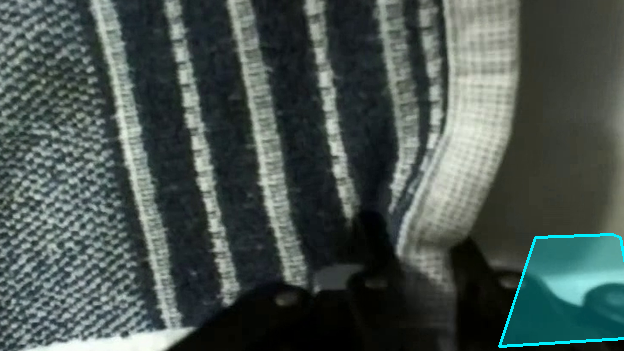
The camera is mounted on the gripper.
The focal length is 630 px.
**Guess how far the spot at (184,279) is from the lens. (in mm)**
182

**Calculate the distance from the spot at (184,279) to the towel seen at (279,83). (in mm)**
65

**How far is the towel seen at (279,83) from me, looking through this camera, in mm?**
160

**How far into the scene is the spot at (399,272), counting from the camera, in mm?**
133

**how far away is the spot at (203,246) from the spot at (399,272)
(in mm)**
67

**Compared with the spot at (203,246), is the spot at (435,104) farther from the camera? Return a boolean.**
False

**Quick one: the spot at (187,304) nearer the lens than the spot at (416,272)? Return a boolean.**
False

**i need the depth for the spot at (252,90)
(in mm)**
162

